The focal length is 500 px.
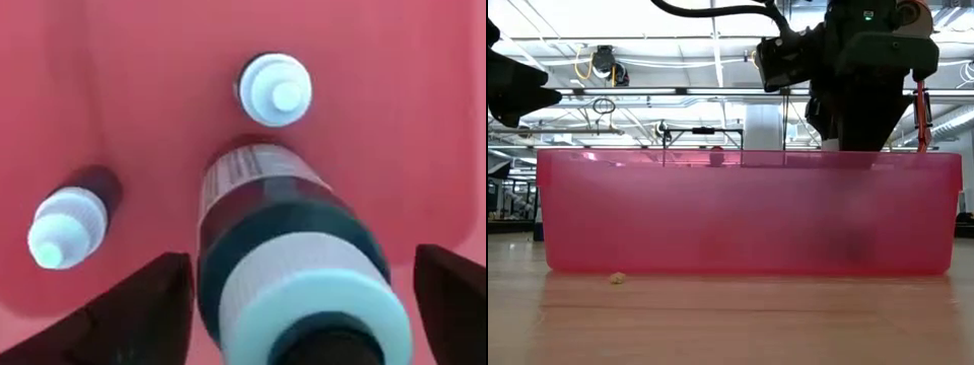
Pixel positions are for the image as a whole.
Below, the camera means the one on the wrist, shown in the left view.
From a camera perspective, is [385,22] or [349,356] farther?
[385,22]

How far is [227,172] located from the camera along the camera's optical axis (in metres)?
0.129

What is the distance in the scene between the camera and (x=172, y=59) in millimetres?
147

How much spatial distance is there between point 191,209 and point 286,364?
9.1 cm

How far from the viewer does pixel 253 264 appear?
0.083 m

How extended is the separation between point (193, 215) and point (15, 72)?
6.7 cm

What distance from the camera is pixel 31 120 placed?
0.148 metres

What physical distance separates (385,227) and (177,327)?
0.098m

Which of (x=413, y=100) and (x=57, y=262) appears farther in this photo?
(x=413, y=100)

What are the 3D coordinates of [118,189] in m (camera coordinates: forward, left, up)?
(0.153, 0.038, -0.002)

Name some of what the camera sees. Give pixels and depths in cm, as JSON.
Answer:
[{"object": "white collar", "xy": [293, 268], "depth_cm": 7.6}]

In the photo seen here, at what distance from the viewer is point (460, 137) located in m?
0.160

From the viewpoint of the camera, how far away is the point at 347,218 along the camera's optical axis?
0.092m

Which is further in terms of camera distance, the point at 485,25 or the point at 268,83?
the point at 485,25

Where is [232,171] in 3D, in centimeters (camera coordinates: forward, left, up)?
(12.6, 0.3, 0.3)

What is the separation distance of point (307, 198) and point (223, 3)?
77 millimetres

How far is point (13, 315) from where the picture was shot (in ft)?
0.528

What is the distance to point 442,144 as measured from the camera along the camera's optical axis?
160mm
